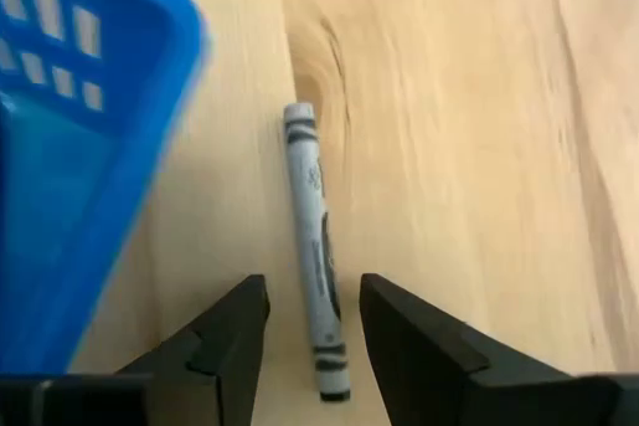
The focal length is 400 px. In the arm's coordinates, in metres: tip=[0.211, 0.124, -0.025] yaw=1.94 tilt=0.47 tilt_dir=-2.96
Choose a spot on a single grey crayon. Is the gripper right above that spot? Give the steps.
Single grey crayon: at (314, 261)
Where the gripper would land: (317, 288)
Offset right in the image ≈ -0.003 m
Offset up in the image ≈ 0.008 m
Image right, in the arm's axes = (cos(yaw), sin(yaw)) = (cos(1.94), sin(1.94)) = (-0.361, 0.933)
Image up, in the arm's axes = (-sin(yaw), cos(yaw)) = (-0.933, -0.361)
Move = offset right × image right + offset up × image up = -0.003 × (-0.361, 0.933) + 0.008 × (-0.933, -0.361) = (-0.006, -0.006) m
Goal = tip + move = (0.211, 0.124) + (-0.006, -0.006) = (0.205, 0.118) m
Length of the move = √((-0.006)² + (-0.006)²) = 0.008 m
Lined up (within 0.02 m)? 0.008 < 0.02, so yes
